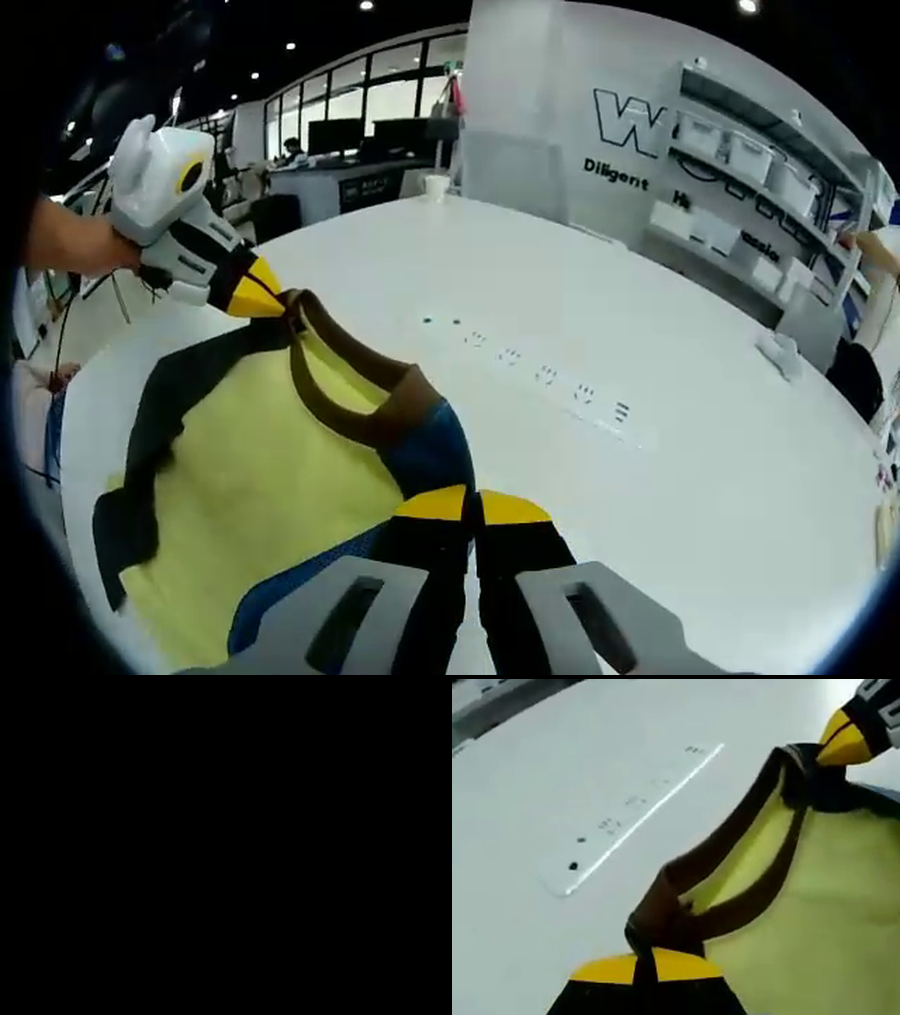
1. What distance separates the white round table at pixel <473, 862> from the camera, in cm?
27.7 cm.
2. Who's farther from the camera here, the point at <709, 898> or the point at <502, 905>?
The point at <502, 905>.
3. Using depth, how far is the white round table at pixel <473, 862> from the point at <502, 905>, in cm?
9.2 cm.
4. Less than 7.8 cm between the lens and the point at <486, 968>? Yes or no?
No.
